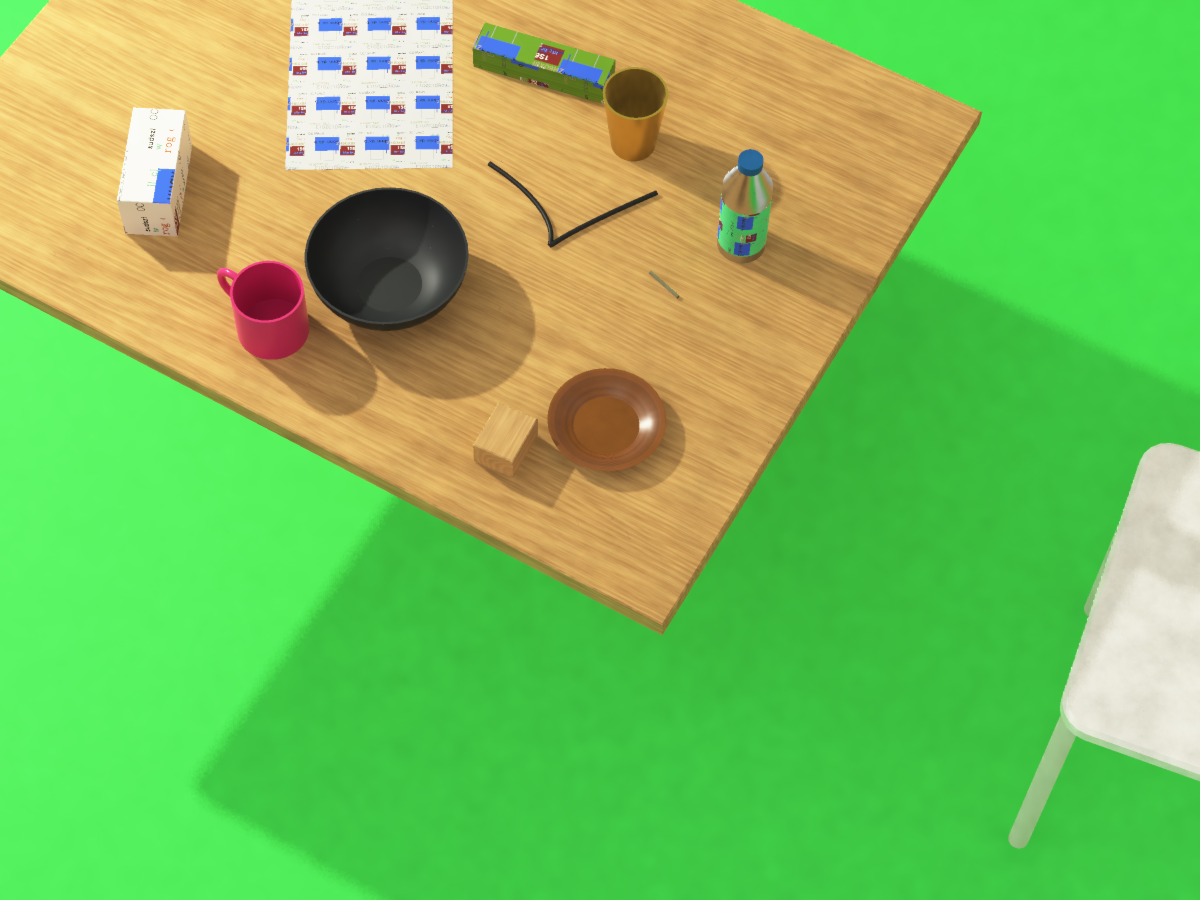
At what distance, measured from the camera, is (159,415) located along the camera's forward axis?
3.906 meters

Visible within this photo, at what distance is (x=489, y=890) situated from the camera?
3549 millimetres

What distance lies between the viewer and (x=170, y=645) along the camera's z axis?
372.0 cm

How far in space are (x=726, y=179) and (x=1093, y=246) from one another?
116.8 cm

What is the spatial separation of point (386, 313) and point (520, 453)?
26.6 cm

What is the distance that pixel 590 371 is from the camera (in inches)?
121.90

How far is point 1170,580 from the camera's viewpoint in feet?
10.775

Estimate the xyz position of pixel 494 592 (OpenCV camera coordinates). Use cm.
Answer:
(-15.4, 20.7, 377.1)

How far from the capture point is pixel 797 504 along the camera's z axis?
385.0 centimetres

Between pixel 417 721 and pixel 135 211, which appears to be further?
pixel 417 721

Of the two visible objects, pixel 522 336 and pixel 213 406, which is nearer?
pixel 522 336

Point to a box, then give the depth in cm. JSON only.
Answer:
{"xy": [155, 172], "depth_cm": 316.1}

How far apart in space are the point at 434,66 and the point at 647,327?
0.477 metres

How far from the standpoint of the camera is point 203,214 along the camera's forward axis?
3.219m

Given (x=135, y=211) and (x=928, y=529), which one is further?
(x=928, y=529)

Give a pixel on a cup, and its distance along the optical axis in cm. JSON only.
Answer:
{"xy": [634, 111], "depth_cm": 327.2}

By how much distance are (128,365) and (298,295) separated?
2.965 ft

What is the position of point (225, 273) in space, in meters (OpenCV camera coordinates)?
(-0.447, -0.211, 3.092)

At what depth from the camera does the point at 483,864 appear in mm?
3567
